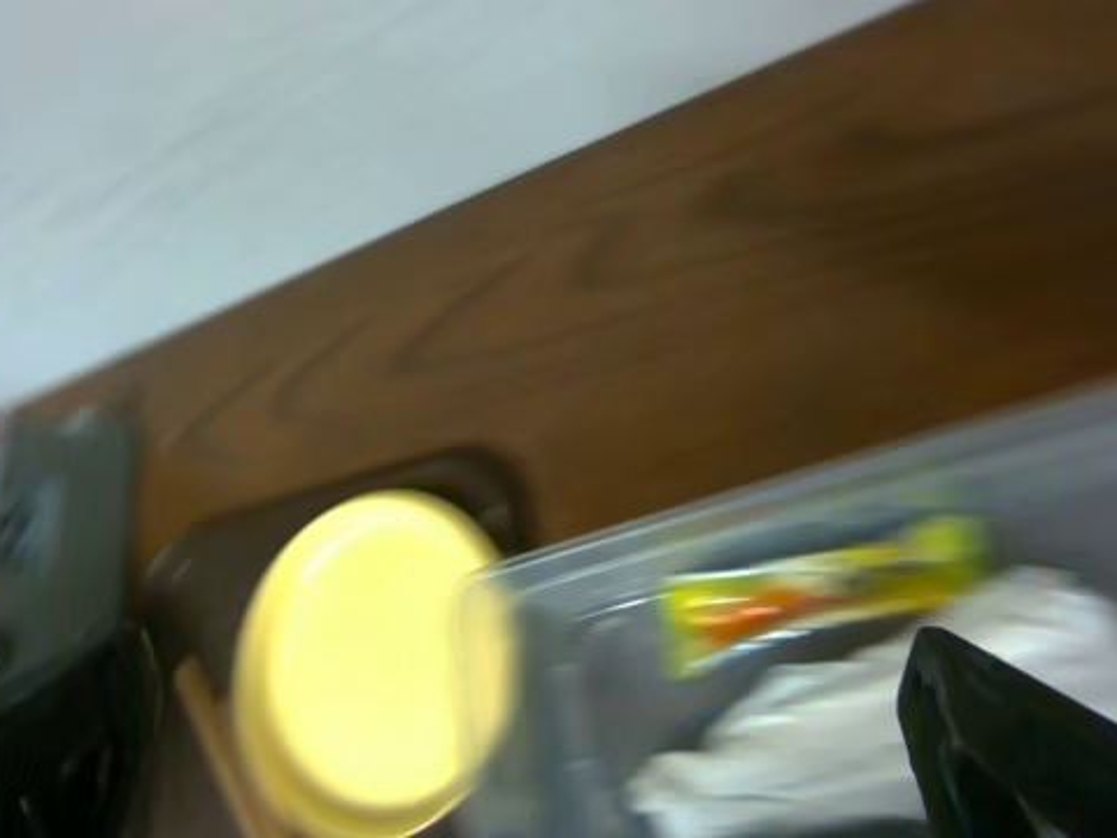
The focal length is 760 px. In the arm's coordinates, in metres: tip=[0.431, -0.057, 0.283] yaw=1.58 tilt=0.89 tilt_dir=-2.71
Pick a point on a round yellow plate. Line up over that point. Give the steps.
Round yellow plate: at (368, 713)
Going straight down, the gripper lands at: (808, 700)
Error right in the picture ≈ -0.243 m
Error up in the picture ≈ -0.007 m
Picture right, in the arm's axes = (cos(yaw), sin(yaw)) = (cos(1.58), sin(1.58)) = (-0.009, 1.000)
Picture up, in the arm's axes = (-sin(yaw), cos(yaw)) = (-1.000, -0.009)
Move = error right × picture right + error up × picture up = -0.243 × (-0.009, 1.000) + (-0.007) × (-1.000, -0.009) = (0.009, -0.243) m
Target = tip + move = (0.431, -0.057) + (0.009, -0.243) = (0.440, -0.300) m
Distance to move = √(0.009² + (-0.243)²) = 0.243 m
Already lined up (within 0.02 m)? 0.243 ≥ 0.02, so no
